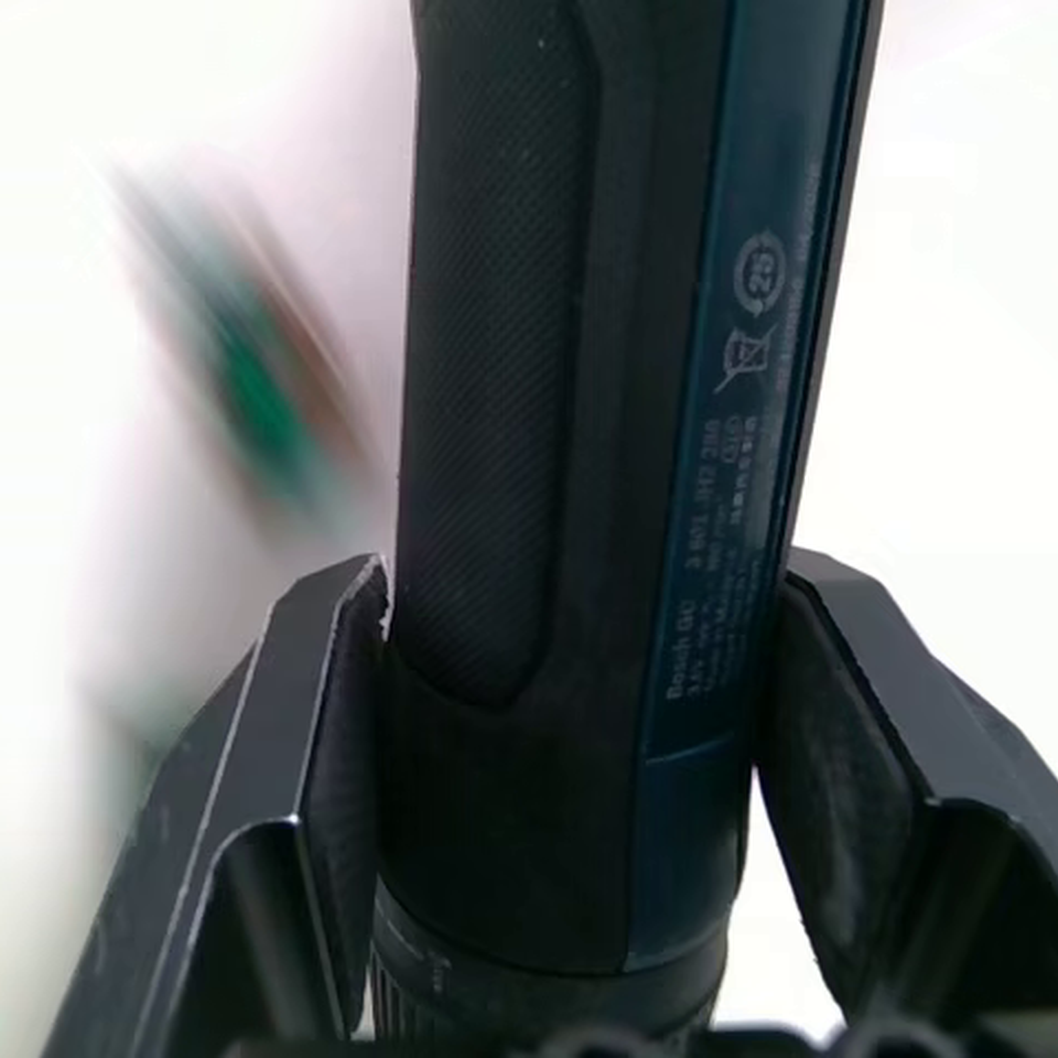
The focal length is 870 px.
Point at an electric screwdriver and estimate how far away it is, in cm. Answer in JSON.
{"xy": [635, 164], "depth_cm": 5.9}
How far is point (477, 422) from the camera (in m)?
0.068
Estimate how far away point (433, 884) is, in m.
0.079
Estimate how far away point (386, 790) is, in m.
0.081
